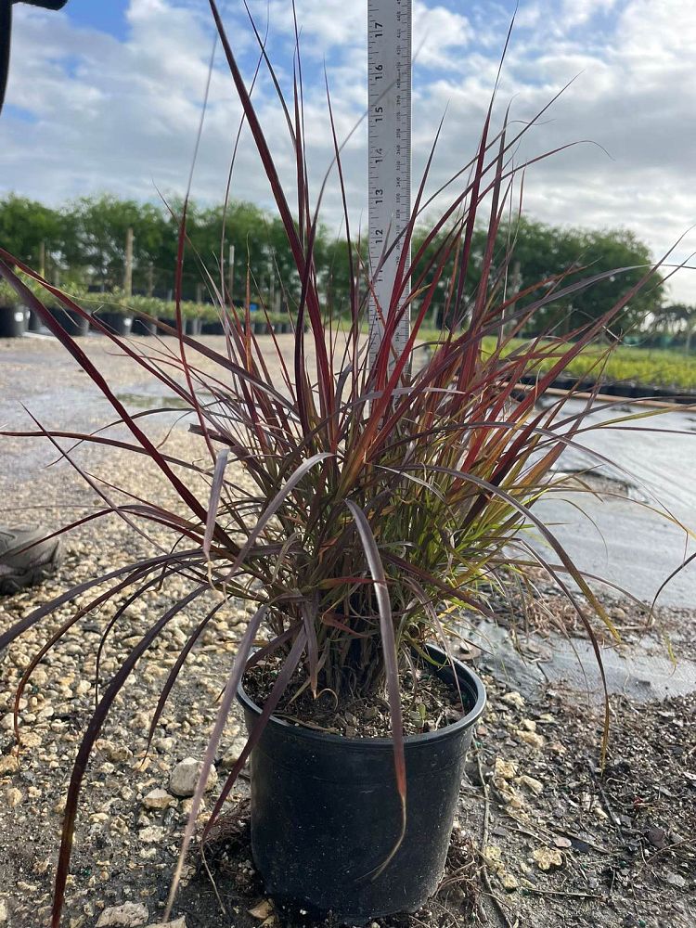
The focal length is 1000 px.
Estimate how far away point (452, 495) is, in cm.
66.0
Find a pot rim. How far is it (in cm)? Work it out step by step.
Location: (387, 741)
Endpoints: (244, 706), (485, 702)
Apparent span = sqrt((485 - 244)**2 + (706 - 702)**2) = 241 px
Real span ~ 15.8 cm
Depth = focal length * real span / apparent span = 1000 * 15.8 / 241 = 65.6 cm
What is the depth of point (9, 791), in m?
0.810
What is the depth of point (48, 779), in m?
0.828
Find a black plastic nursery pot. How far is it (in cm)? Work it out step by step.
Location: (355, 811)
Endpoints: (261, 874), (483, 707)
Apparent span = sqrt((483 - 261)**2 + (874 - 707)**2) = 278 px
Real span ~ 18.7 cm
Depth = focal length * real span / apparent span = 1000 * 18.7 / 278 = 67.3 cm
